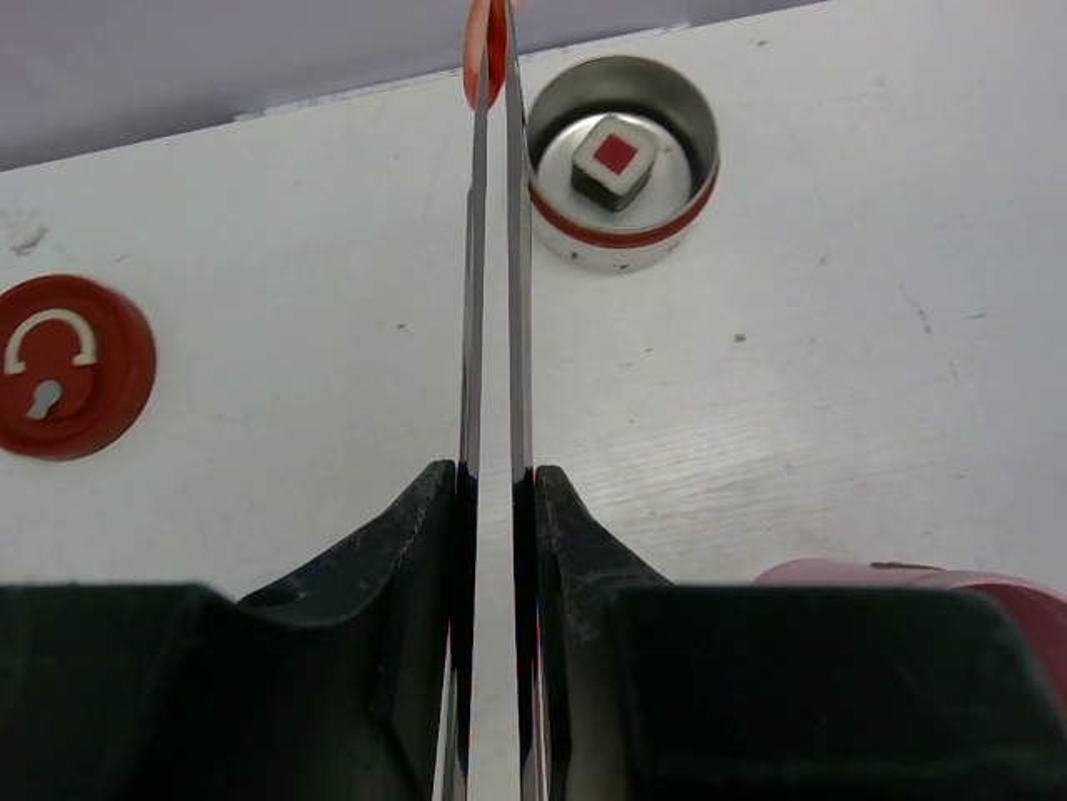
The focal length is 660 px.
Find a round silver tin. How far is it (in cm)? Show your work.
Position in the image: (636, 90)
Edge pixels: (618, 55), (630, 267)
Span in pixels = √((630 − 618)² + (267 − 55)²) = 212 px
Actual span ≈ 12.3 cm
Distance = focal length × actual span ÷ span in pixels = 660 × 12.3 ÷ 212 = 38.3 cm
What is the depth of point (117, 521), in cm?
39.7
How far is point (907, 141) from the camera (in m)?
0.416
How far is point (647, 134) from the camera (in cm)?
39.1
